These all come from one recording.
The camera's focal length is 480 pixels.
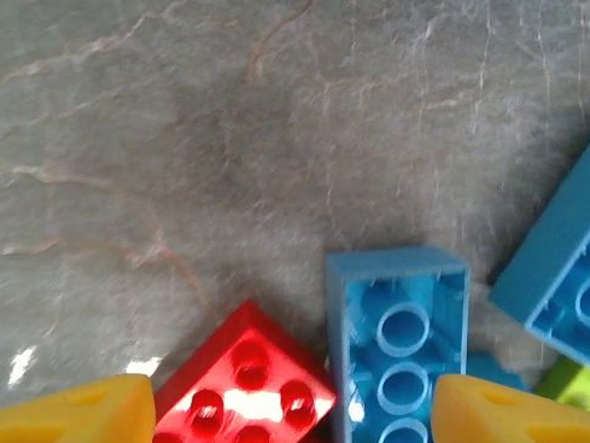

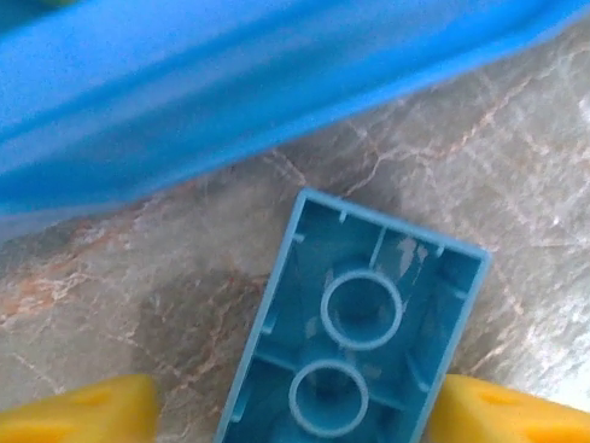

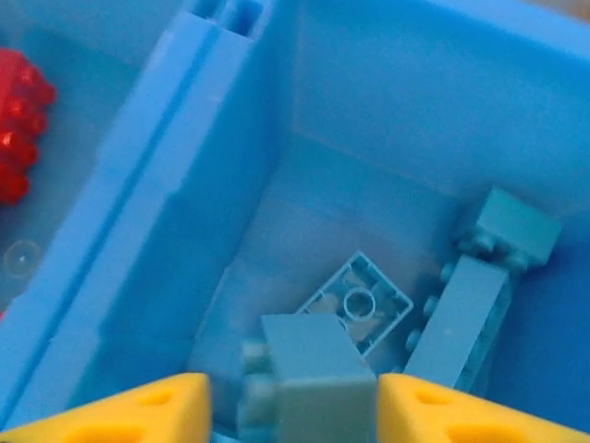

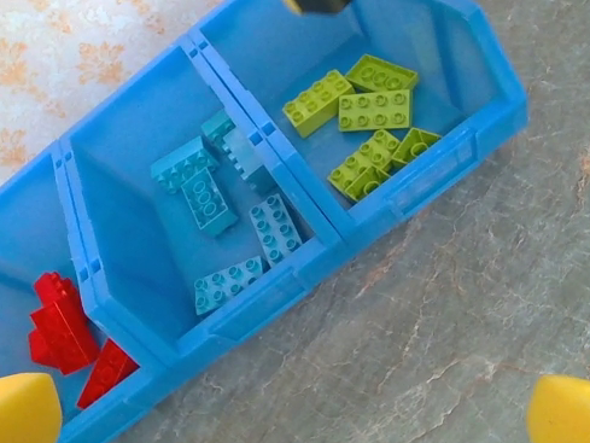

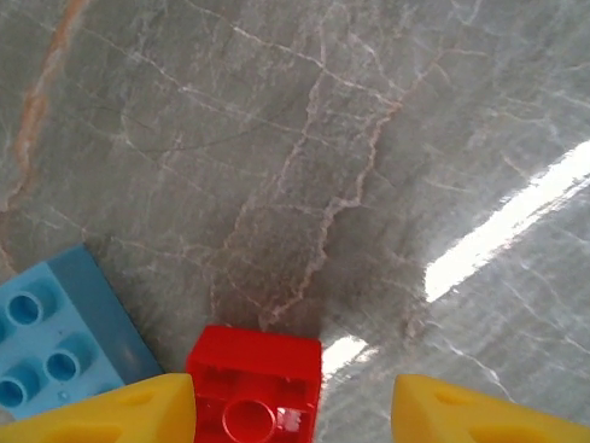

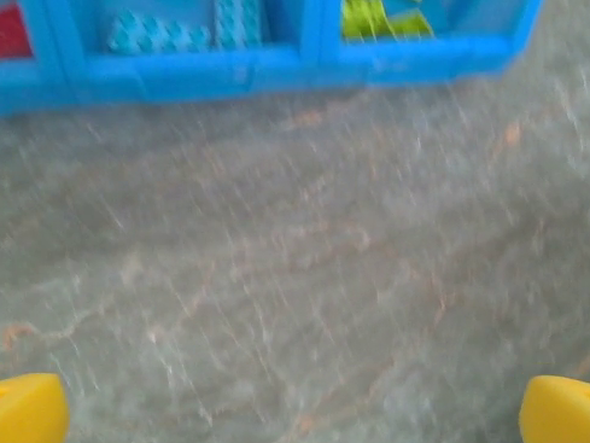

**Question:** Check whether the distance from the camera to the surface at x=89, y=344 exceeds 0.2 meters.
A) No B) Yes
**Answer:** B

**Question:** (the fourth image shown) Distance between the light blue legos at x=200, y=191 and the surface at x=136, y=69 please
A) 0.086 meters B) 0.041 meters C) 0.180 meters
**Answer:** C

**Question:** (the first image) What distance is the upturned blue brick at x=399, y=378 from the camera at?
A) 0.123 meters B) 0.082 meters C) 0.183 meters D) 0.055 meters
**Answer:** A

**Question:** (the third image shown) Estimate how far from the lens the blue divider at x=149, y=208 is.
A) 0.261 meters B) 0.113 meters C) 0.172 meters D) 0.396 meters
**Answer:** B

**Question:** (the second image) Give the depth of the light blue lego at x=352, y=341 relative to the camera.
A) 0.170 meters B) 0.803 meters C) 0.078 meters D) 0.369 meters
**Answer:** C

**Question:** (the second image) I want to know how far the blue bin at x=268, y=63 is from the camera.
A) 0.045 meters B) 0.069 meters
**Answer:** A

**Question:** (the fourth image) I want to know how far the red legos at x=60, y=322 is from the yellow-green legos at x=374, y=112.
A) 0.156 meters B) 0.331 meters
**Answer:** B

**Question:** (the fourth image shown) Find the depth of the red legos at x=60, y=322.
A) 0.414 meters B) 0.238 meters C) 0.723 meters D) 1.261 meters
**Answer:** A

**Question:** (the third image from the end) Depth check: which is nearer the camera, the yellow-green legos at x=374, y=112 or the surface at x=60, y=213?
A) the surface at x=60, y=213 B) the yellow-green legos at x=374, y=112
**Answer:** B

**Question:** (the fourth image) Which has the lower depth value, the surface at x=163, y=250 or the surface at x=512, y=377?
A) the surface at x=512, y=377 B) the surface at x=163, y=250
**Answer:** A

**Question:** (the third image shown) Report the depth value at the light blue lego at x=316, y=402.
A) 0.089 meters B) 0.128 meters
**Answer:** A

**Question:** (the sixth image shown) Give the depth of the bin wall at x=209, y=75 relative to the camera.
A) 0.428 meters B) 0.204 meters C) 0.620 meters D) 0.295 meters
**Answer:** D

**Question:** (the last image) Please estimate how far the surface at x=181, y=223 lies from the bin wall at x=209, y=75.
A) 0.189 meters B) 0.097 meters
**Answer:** B

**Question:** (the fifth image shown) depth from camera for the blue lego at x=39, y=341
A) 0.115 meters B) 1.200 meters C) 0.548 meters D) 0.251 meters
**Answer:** A

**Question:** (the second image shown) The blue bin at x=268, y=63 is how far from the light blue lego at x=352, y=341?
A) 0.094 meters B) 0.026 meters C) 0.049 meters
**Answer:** C

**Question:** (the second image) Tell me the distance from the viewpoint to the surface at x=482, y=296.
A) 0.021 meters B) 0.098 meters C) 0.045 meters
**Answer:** B

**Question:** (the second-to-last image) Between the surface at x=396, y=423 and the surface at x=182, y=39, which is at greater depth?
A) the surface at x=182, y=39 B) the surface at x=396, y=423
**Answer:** A

